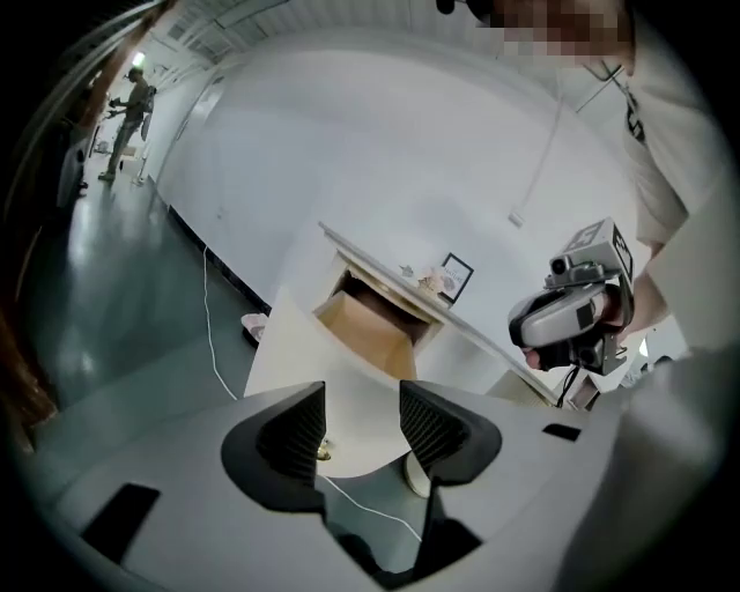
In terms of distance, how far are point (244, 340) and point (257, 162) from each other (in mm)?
1231

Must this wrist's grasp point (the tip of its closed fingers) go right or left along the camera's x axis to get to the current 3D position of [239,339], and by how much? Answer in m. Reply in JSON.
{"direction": "left", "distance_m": 0.720}

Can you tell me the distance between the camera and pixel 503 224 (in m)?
0.731

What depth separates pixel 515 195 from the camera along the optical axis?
687mm

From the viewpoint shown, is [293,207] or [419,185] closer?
[419,185]

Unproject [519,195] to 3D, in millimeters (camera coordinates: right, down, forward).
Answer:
(809, -532, 680)

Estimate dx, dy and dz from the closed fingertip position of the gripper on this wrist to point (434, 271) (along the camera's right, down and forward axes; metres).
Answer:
(0.252, -0.149, 0.547)

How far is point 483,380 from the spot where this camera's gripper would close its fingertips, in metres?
0.938

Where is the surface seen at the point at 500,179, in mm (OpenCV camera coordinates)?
(697, -613, 690)

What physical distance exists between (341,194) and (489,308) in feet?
3.301

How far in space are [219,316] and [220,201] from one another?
0.976m

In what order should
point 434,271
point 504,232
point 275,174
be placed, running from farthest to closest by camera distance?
1. point 275,174
2. point 504,232
3. point 434,271

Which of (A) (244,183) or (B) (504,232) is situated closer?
(B) (504,232)

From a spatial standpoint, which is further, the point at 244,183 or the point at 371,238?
the point at 244,183

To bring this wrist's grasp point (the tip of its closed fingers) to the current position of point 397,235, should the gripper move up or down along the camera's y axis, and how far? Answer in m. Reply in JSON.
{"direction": "up", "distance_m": 0.362}

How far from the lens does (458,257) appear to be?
2.644 feet

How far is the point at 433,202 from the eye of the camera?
2.600 ft

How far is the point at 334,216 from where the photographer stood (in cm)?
90.9

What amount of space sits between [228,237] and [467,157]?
1673mm

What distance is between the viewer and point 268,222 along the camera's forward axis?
100.4cm

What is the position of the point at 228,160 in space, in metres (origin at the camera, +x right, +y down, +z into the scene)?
(-1.176, -1.145, 1.010)

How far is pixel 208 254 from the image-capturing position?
116.6 centimetres

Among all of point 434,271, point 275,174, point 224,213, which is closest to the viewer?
point 434,271

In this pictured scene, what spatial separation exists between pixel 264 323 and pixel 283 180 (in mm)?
901

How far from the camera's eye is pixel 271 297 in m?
1.081

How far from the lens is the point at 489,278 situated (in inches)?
31.08

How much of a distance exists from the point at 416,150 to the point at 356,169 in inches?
13.45
